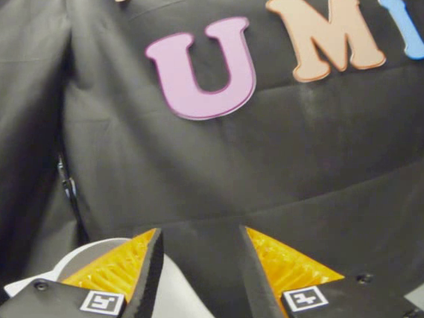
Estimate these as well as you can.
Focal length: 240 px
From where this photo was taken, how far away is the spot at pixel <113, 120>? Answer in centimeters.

Roughly 67.2 centimeters.

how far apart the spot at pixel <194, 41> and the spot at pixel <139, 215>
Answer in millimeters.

Roughly 598 millimeters.

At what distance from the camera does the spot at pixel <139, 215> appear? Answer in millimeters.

Roughly 672 millimeters.

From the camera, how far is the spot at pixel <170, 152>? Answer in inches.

Roughly 25.9 inches.

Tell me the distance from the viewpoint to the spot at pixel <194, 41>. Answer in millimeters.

Roughly 618 millimeters.

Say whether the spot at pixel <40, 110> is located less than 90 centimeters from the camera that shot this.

Yes.

